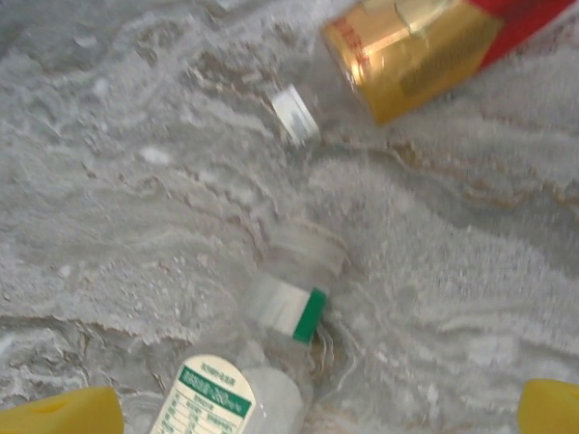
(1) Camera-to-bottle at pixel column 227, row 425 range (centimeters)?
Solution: 17.0 centimeters
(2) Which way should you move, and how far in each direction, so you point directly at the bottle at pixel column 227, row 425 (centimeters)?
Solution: left 3.8 centimeters; down 6.7 centimeters
